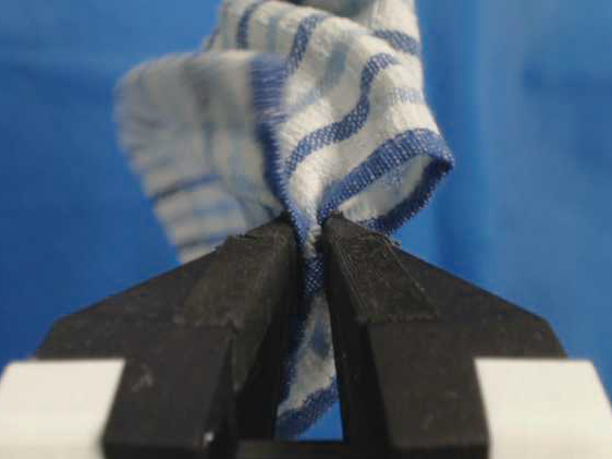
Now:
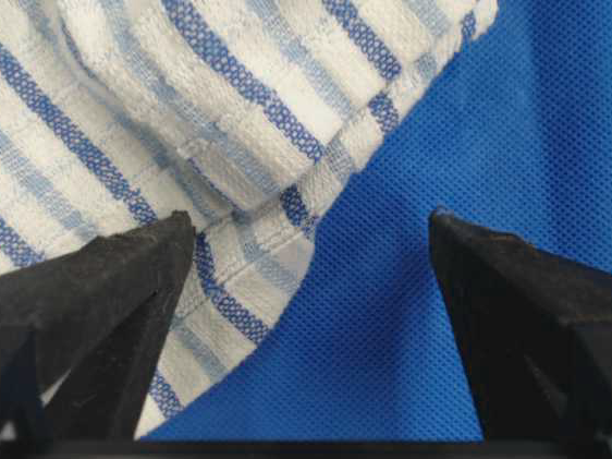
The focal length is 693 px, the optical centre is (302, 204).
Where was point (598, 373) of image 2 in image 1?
on the gripper
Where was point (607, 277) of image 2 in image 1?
on the gripper
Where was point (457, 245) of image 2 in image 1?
on the gripper
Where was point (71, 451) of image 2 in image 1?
on the gripper
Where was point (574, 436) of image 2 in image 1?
on the gripper
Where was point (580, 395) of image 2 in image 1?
on the gripper
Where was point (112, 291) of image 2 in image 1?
on the gripper
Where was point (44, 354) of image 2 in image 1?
on the gripper
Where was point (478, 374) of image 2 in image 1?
on the gripper
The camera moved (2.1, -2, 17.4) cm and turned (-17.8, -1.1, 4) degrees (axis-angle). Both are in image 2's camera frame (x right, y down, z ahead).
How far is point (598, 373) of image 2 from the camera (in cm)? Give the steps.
In image 1: it moves with the camera, so can't triangulate
Depth: about 8.7 cm
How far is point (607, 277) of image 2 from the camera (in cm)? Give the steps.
In image 1: it moves with the camera, so can't triangulate
Depth: about 11.2 cm
